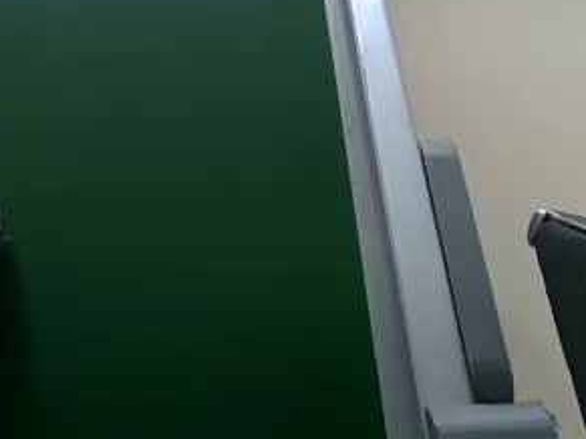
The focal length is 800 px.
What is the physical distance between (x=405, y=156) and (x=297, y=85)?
18 mm

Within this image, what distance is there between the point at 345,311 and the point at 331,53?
0.04m

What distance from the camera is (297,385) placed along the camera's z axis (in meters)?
0.09

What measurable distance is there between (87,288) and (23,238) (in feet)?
0.04

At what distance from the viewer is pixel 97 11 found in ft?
0.39

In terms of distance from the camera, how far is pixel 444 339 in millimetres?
95

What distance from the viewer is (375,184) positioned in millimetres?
109

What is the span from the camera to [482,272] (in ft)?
0.34

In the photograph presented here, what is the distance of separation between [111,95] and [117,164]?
11mm

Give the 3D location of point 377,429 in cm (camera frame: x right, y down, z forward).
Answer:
(0.9, 2.3, 9.0)

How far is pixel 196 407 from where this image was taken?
0.09m

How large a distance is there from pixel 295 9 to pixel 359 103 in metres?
0.02

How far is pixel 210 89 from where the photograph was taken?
4.43 inches

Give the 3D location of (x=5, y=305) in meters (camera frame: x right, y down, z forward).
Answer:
(-0.037, 0.011, 0.099)

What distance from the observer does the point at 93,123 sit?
0.11 m

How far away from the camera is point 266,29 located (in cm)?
11.8

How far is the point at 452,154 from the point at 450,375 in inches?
1.42

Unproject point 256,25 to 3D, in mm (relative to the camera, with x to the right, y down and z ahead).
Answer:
(-6, -29, 119)
